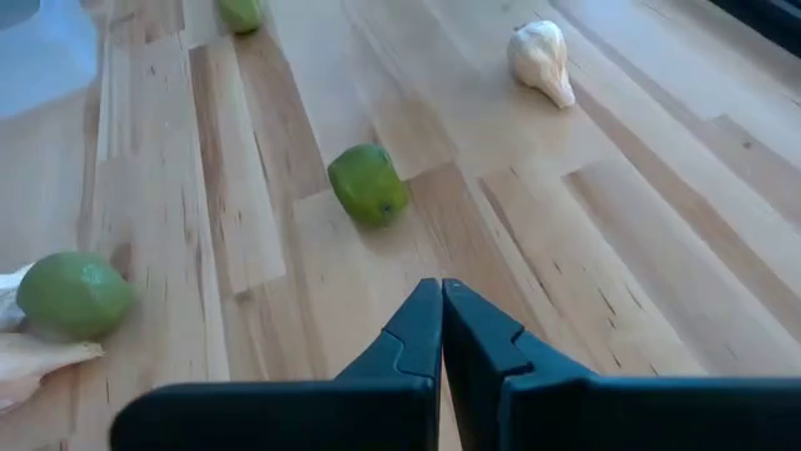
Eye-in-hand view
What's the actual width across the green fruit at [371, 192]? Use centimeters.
3.5 cm
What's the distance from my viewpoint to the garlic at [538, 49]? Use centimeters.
27.0 cm
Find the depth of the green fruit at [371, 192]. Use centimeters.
22.5 cm
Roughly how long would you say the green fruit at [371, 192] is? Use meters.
0.050 m
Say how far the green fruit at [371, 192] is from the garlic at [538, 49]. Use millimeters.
153 mm
